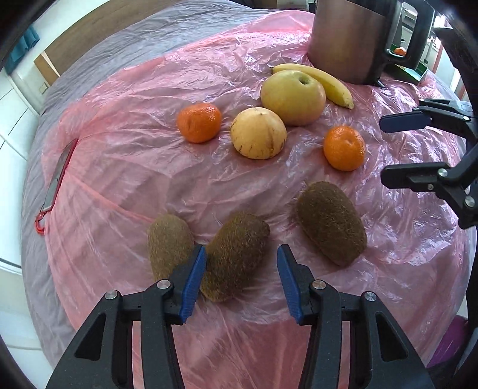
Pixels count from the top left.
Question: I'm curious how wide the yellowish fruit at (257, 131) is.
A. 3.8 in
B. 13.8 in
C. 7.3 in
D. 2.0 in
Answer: D. 2.0 in

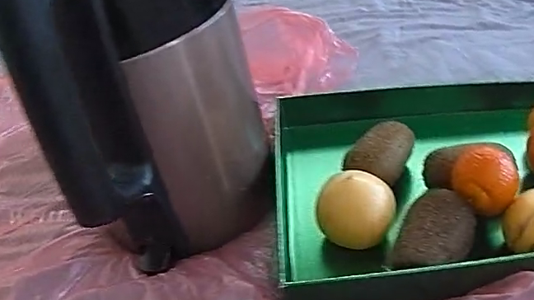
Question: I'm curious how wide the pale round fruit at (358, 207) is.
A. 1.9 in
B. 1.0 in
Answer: A. 1.9 in

